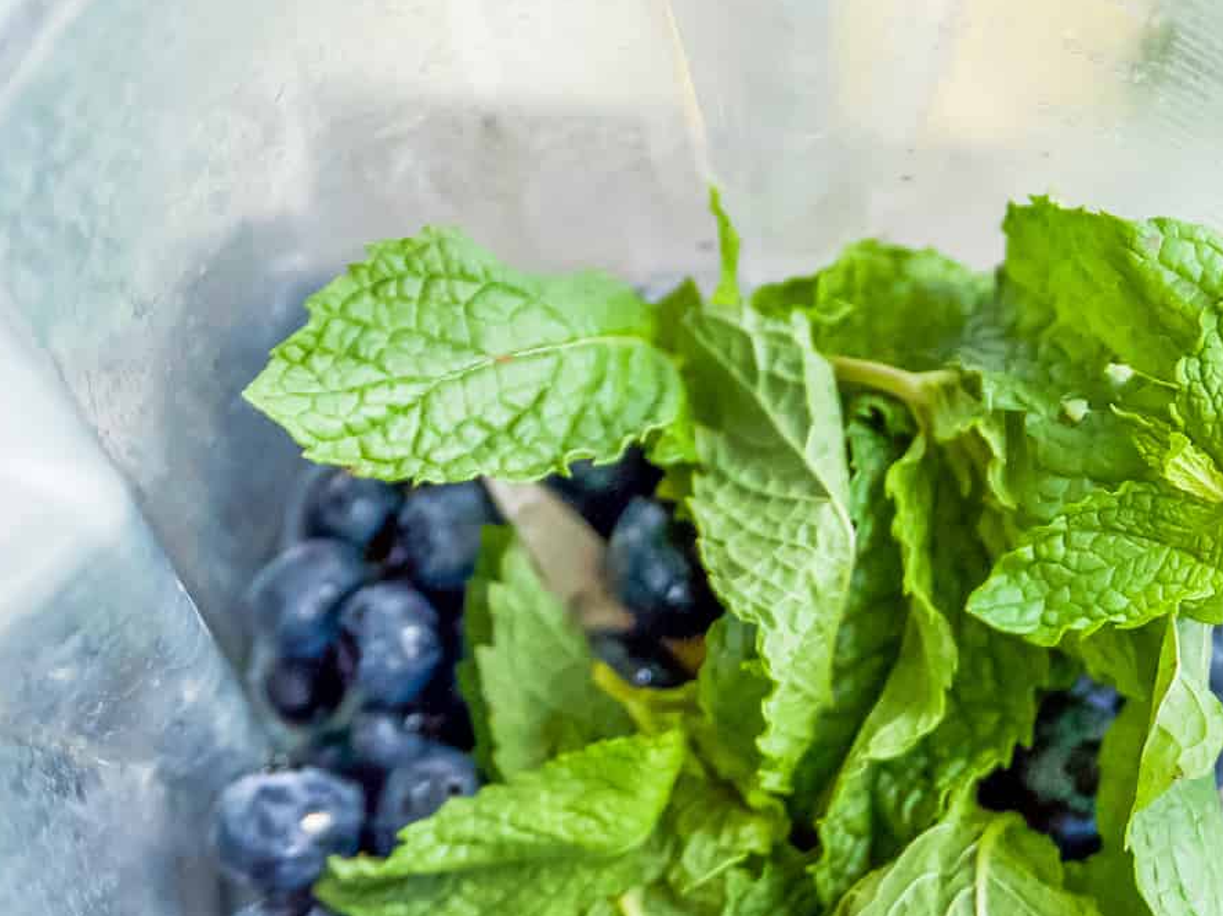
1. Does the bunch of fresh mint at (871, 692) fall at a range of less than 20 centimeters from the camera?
Nope
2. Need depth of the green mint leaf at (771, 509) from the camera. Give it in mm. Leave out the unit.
405
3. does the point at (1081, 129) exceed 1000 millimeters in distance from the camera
Nope
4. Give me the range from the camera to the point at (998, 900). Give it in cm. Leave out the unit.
39.5
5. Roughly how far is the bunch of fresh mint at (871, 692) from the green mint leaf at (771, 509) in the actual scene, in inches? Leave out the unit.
0.9
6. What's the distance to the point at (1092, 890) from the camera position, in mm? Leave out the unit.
403
